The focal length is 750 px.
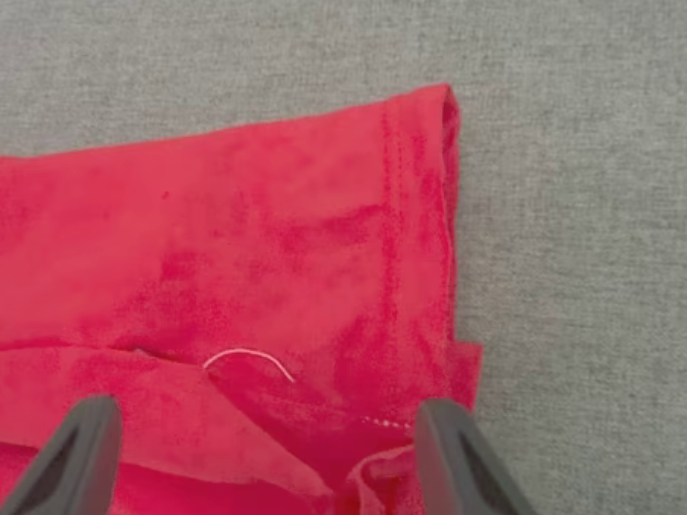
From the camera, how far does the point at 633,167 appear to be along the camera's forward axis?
0.642 ft

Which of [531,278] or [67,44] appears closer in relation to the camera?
[531,278]

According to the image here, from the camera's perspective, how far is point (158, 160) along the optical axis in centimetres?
20.4

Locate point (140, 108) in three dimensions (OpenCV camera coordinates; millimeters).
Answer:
(-64, -47, 233)

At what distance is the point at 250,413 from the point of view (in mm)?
167

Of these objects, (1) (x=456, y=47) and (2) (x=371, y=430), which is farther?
(1) (x=456, y=47)

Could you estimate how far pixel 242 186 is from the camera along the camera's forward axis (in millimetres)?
194

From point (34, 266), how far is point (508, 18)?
0.15 metres

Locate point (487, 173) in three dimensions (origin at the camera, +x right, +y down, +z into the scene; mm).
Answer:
(37, -21, 202)

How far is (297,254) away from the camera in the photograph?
0.18 m

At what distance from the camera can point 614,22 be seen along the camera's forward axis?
211 millimetres

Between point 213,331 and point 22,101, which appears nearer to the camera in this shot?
point 213,331

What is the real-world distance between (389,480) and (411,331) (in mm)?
33

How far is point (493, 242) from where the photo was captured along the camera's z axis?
196 mm

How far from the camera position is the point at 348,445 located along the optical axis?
16.5 centimetres

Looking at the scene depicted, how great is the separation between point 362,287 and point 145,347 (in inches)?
2.18

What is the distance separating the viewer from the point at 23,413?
0.18 m

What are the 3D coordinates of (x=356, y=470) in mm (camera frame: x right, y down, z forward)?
(2, 45, 159)

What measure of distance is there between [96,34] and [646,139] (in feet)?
0.57

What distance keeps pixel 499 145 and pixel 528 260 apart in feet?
0.11

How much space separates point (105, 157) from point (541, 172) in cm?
11.8
